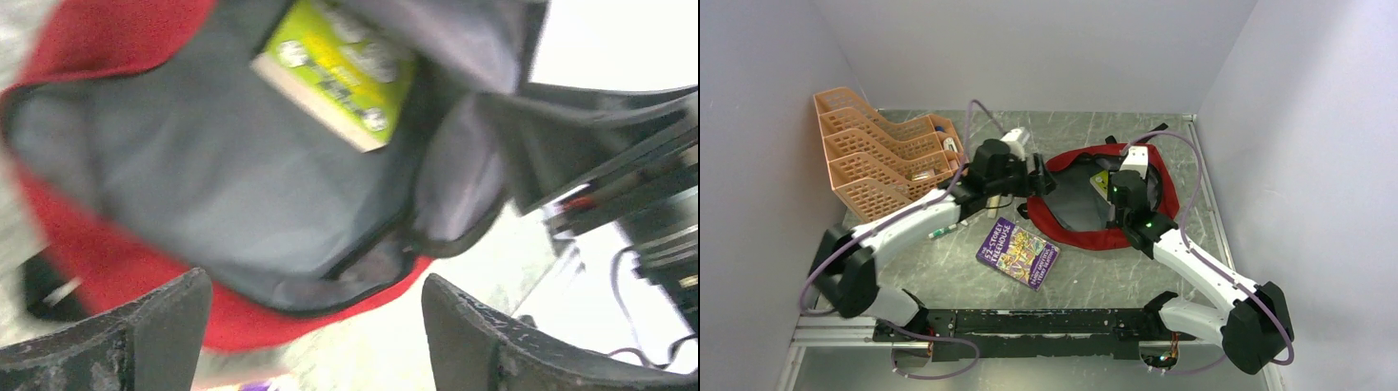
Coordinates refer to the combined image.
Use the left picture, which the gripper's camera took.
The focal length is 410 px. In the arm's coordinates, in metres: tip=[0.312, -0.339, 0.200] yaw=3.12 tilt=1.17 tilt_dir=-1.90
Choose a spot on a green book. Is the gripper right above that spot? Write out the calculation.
Green book: at (337, 72)
Spot straight below the gripper: (175, 291)
Error right in the picture ~ 0.121 m
Error up in the picture ~ 0.204 m
Picture right, in the arm's axes = (cos(yaw), sin(yaw)) = (cos(3.12), sin(3.12)) = (-1.000, 0.022)
Picture up, in the arm's axes = (-sin(yaw), cos(yaw)) = (-0.022, -1.000)
Move = error right * picture right + error up * picture up = 0.121 * (-1.000, 0.022) + 0.204 * (-0.022, -1.000) = (-0.125, -0.201) m
New position = tip + move = (0.312, -0.339) + (-0.125, -0.201) = (0.187, -0.540) m
Distance to move = sqrt((-0.125)**2 + (-0.201)**2) = 0.237 m
Lined up (within 0.02 m)? 0.237 >= 0.02, so no
